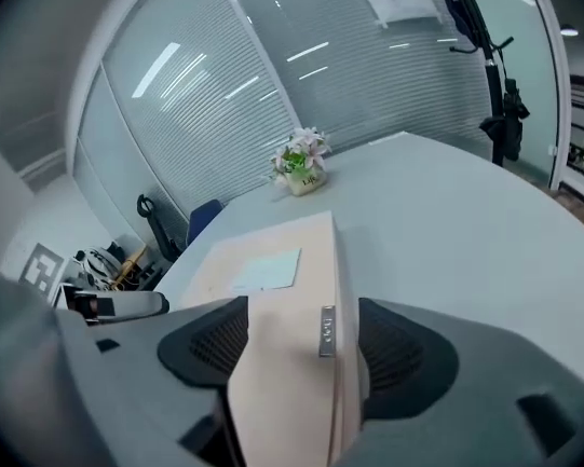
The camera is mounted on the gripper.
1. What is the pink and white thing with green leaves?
It is a small bunch of flowers in a pot.
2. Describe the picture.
A gripper's two fingers are on either side of a pale pink box-like object on a white table, with potted flowers and window blinds behind it in an office-like room.
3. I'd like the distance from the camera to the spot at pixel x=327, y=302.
Approx. 12.9 centimeters.
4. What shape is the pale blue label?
Roughly rectangular.
